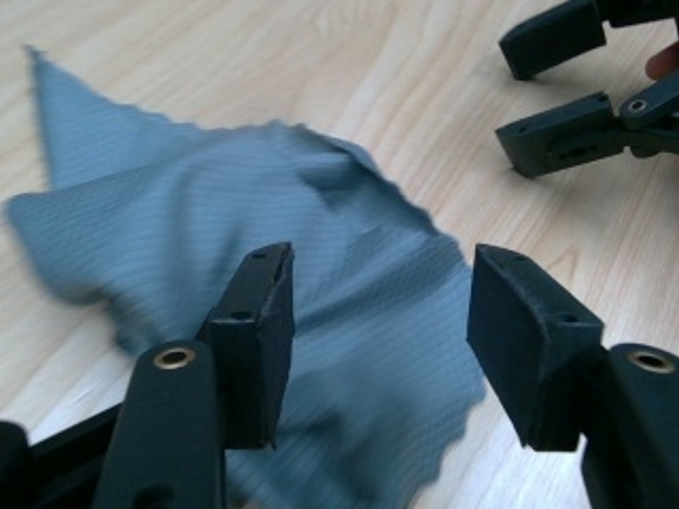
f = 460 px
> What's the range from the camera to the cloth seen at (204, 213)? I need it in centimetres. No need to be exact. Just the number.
14
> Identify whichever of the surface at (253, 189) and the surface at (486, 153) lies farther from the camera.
surface at (486, 153)
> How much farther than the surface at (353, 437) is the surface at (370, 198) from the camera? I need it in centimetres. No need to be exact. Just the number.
4
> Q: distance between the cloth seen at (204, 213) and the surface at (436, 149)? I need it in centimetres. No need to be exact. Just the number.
10
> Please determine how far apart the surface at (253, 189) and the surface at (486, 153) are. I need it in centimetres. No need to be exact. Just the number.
10
